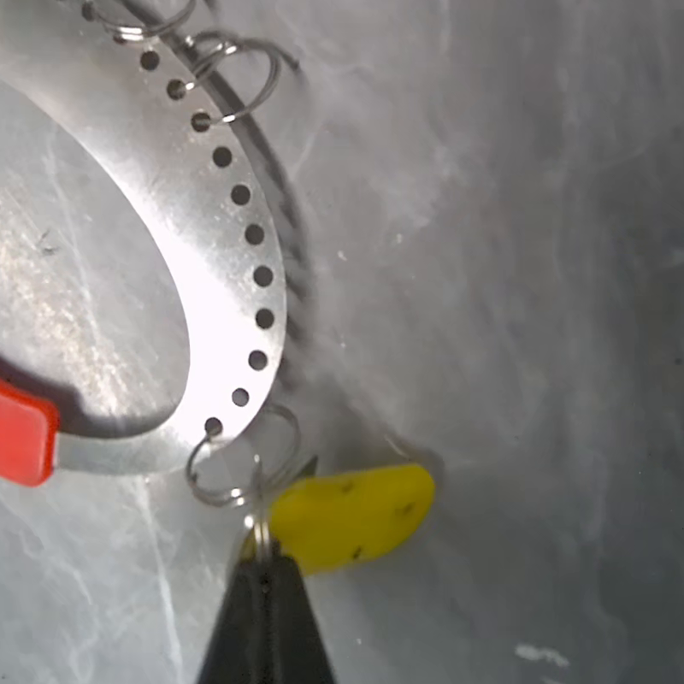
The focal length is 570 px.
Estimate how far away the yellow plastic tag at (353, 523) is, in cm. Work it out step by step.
Real span ≈ 1.8 cm
Edge pixels: (346, 472), (360, 563)
Apparent span = √((360 − 346)² + (563 − 472)²) = 92 px
Depth = focal length × real span / apparent span = 570 × 1.8 / 92 = 11.2 cm
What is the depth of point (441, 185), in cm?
12.7
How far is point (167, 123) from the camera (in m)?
0.125
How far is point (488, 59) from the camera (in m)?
0.126
